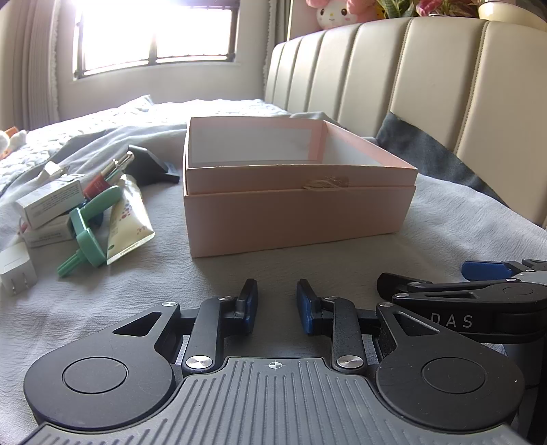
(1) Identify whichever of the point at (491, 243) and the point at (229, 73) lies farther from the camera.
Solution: the point at (229, 73)
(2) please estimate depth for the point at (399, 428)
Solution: 1.4 inches
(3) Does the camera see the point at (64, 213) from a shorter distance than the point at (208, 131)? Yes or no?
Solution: yes
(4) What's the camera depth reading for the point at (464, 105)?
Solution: 11.2 inches
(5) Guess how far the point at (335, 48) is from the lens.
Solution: 23.4 inches
